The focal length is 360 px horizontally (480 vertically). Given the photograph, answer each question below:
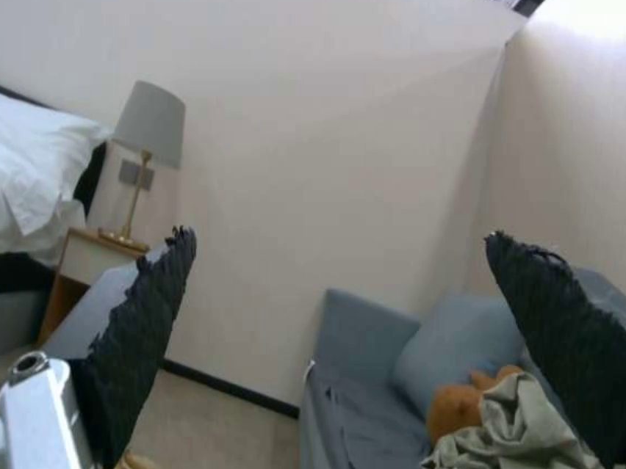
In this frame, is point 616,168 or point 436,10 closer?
point 616,168

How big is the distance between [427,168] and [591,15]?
87.4 cm

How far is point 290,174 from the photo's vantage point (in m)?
2.045

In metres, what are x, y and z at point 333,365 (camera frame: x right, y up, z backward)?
(0.105, -0.507, -1.831)

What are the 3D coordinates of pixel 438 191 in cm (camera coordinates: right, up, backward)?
(73.8, 19.0, -210.3)

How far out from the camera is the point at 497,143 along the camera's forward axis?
2.047 meters

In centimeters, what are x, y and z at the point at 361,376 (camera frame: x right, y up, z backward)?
(25.1, -54.7, -181.7)

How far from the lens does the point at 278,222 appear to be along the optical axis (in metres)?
2.023

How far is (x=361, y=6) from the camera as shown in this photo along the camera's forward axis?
2.135m

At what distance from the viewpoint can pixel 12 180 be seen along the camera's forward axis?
126.6 centimetres

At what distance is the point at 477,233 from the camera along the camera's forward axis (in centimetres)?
205.1

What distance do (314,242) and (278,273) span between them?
23.8cm

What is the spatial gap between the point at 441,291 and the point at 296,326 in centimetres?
85.2

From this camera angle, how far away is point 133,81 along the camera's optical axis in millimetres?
2014

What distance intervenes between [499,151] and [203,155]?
167.1 cm

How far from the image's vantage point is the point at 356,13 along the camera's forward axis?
2.131 meters

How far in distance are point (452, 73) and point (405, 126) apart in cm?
39.4

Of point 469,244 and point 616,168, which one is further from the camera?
point 469,244

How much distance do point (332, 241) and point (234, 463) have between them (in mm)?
1024

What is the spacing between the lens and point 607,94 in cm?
134.2
